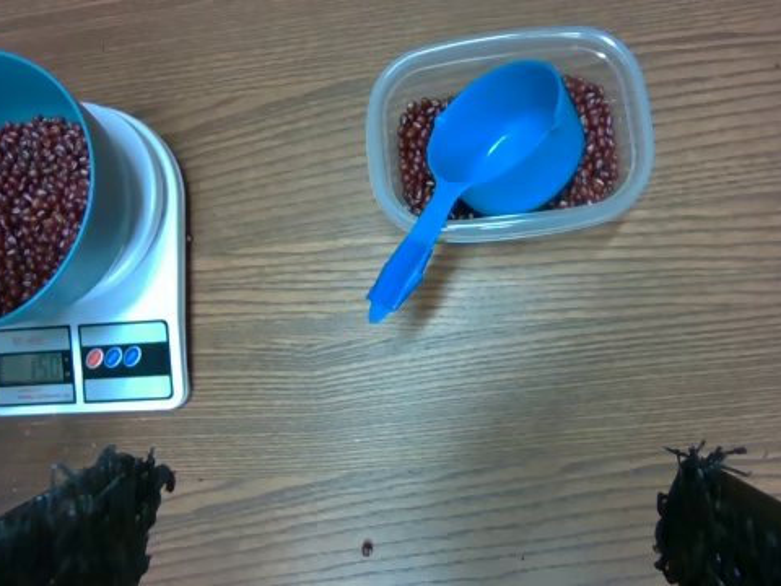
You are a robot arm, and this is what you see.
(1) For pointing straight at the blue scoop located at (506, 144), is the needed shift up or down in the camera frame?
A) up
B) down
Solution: A)
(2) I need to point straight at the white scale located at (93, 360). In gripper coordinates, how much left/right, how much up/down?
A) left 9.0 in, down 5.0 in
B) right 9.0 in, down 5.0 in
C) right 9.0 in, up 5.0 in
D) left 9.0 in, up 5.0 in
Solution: A)
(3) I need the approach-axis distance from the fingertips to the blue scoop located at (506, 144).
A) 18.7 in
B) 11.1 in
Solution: B)
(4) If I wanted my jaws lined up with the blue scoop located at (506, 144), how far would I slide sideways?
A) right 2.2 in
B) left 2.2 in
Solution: A)
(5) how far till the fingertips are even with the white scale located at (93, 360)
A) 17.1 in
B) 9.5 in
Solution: B)
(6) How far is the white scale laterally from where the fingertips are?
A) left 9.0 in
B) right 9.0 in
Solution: A)
